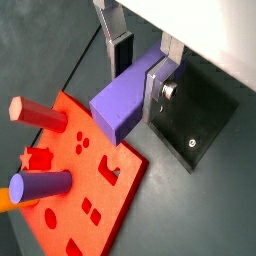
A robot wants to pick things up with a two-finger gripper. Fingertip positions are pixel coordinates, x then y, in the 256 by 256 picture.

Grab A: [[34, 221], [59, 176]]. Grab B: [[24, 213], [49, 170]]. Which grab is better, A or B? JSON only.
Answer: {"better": "B", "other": "slips"}

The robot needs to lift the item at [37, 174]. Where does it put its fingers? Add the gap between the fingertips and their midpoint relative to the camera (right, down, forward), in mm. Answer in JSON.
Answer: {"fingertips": [[34, 209], [35, 163]], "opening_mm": 55, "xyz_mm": [-149, 70, 256]}

